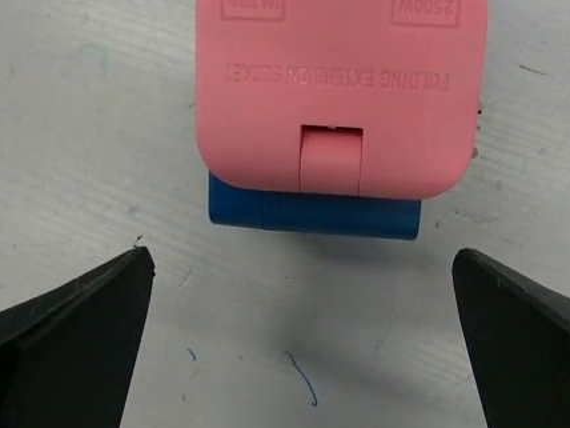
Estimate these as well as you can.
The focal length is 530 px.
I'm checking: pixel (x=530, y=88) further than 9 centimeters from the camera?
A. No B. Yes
B.
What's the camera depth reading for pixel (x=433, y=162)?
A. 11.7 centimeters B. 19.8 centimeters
A.
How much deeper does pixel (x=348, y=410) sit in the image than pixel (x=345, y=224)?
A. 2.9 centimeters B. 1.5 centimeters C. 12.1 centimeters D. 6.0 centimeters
D.
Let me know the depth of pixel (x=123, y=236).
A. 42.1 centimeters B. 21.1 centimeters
B.
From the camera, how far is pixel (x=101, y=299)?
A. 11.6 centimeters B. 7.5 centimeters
A.
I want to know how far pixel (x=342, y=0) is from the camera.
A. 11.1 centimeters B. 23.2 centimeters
A.
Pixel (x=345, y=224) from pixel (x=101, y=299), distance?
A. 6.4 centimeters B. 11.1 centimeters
A.
